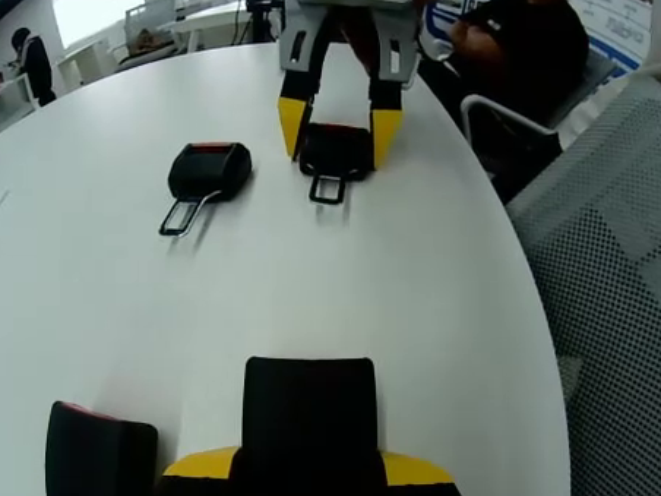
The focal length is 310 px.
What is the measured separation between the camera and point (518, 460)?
0.112 meters

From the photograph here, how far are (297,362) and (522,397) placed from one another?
0.431 feet

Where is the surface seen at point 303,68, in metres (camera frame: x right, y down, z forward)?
(-0.017, -0.134, 0.201)

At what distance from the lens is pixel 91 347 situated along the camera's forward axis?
13.4cm

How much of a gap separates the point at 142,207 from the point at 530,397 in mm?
294

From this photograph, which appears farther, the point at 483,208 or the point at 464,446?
the point at 483,208

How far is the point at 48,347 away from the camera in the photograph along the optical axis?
0.425 ft

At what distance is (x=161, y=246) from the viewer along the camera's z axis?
18.4 cm

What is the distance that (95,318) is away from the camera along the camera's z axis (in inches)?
5.78

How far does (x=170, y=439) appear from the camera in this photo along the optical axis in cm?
11.1

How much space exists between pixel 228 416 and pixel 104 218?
0.619 ft

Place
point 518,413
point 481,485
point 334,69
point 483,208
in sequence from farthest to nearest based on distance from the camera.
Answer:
1. point 334,69
2. point 483,208
3. point 518,413
4. point 481,485

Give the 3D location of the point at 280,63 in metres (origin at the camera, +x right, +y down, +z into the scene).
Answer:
(-0.034, -0.141, 0.202)

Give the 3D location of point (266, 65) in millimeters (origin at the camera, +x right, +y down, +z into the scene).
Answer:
(-92, -298, 428)

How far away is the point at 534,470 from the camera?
4.23 inches

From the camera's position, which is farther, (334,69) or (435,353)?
(334,69)

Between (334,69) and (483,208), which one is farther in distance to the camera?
(334,69)

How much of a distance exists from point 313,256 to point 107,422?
0.141 meters

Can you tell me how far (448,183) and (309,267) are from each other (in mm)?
145

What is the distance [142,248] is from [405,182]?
0.655ft

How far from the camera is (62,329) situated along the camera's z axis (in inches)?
5.46

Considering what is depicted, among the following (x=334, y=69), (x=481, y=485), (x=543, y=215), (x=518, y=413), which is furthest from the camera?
(x=334, y=69)

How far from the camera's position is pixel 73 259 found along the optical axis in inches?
6.86
